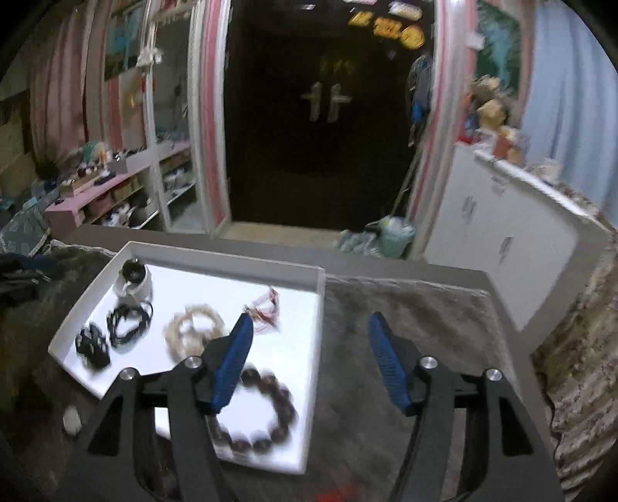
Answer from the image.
Pixel (463,372) — depth (m)? 0.22
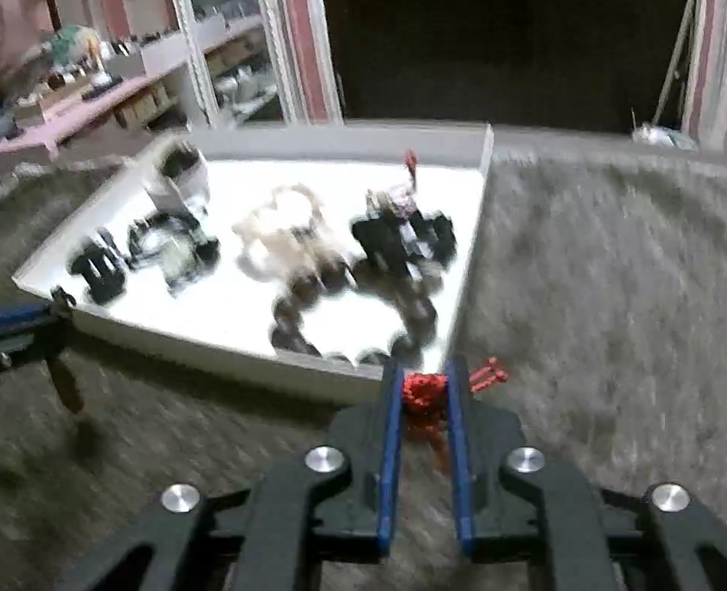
Pixel (55,35) — depth (m)? 1.64
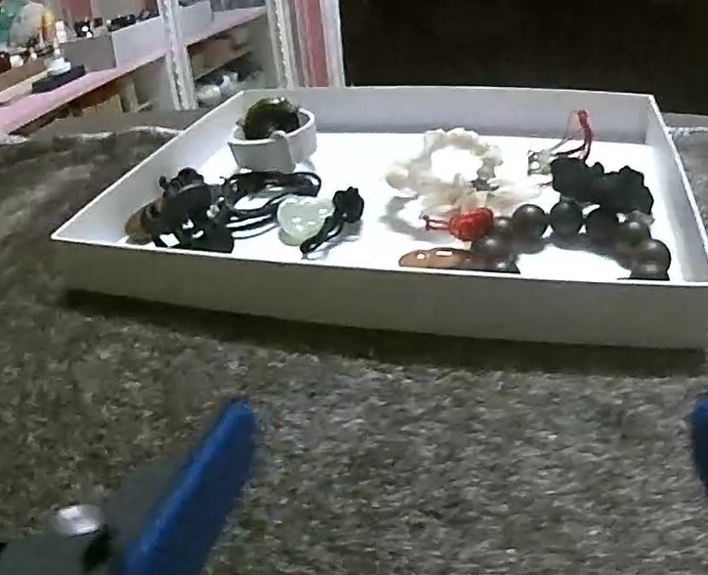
Pixel (185,13) — depth (m)? 1.72
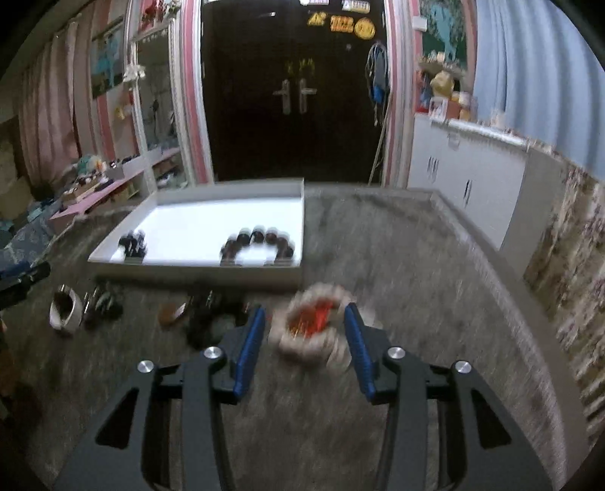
Pixel (333,337) — depth (m)? 0.18
